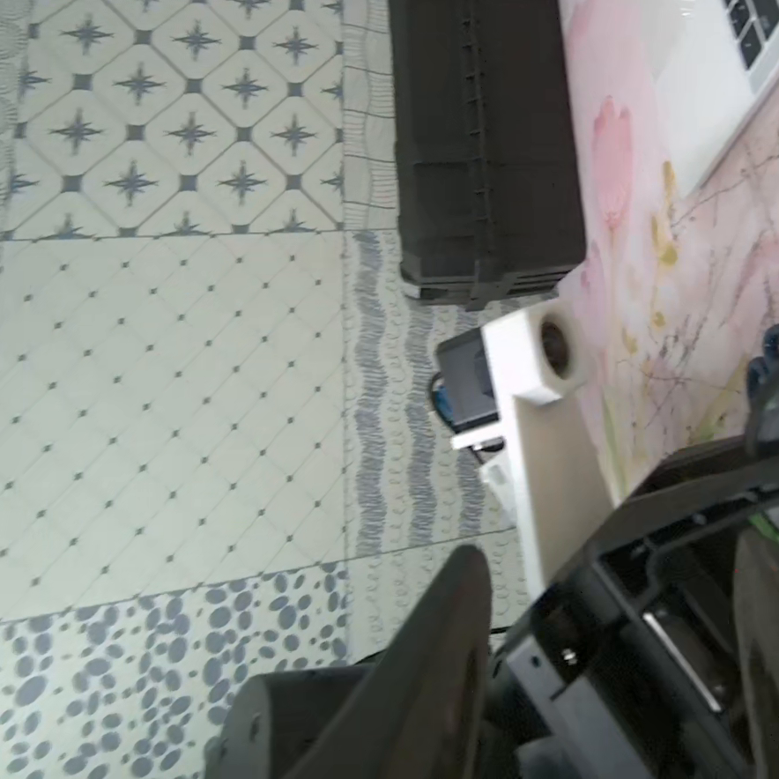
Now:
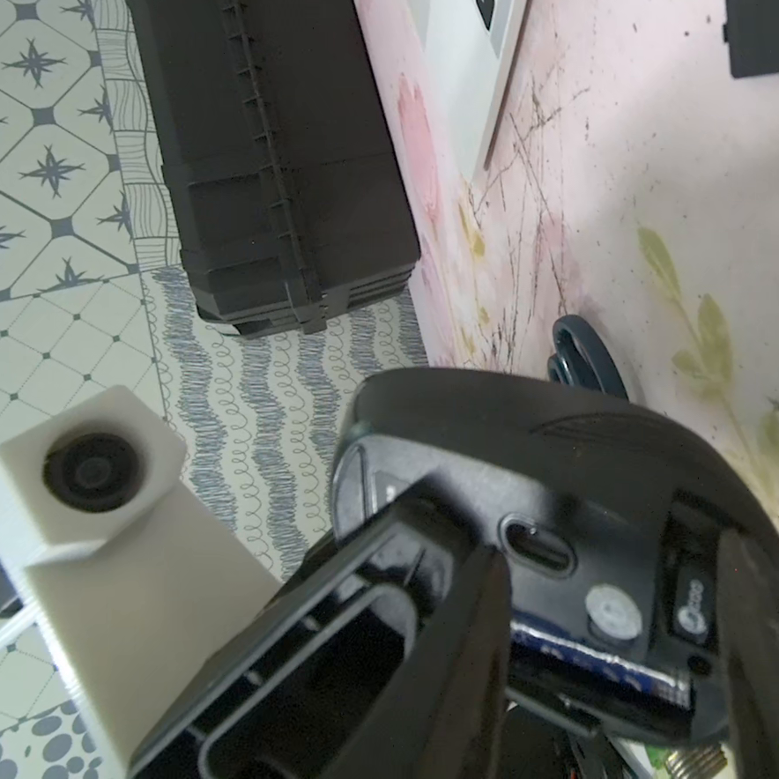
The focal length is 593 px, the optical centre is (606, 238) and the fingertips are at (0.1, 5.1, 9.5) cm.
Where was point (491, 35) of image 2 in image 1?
[750, 75]
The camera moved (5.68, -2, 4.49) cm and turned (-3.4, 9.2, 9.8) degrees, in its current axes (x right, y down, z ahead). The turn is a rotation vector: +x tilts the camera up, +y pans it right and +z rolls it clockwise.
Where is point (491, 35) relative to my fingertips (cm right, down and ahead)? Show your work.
In image 1: (750, 75)
Lens distortion: small
Without the rotation = (750, 75) rotated by (3.4, -9.2, -9.8) degrees = (622, 26)
Disparity in x = 622 - 491 = 131 px
Pixels from centre = 622 - 606 = 16 px
Depth = (focal length * move right - pixels from centre * move ahead) / disparity = (593 * 5.68 - 16 * 4.49) / 131 = (3368.24 - 71.84) / 131 = 3296.4 / 131 = 25.2 cm
Right of the camera ≈ -4.9 cm
Down from the camera ≈ -8.0 cm
Offset = (right, down, depth) - fingertips = (-4.9, -8.0, 25.2) - (0.1, 5.1, 9.5) = (-5.0, -13.1, 15.7) cm
Between the fingers? no
